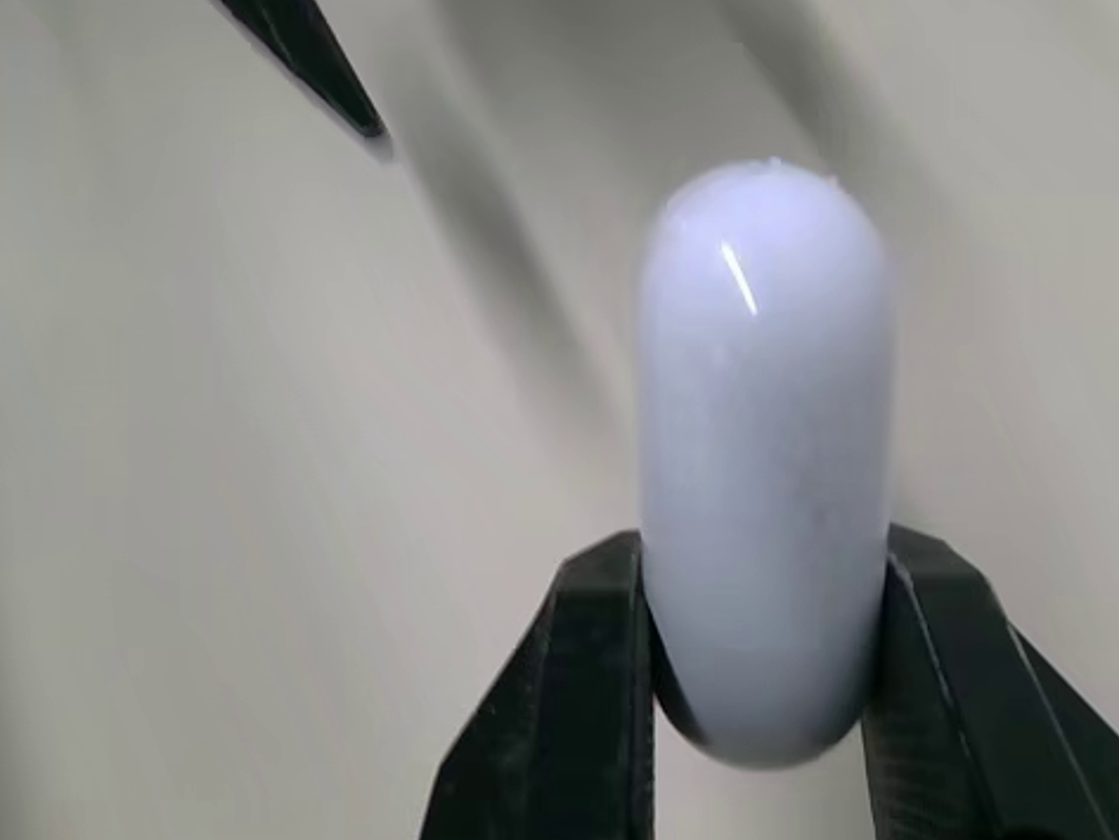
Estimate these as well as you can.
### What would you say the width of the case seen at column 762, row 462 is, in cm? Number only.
2.0

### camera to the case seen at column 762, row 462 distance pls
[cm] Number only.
6.9

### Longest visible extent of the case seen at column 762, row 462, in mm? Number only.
49

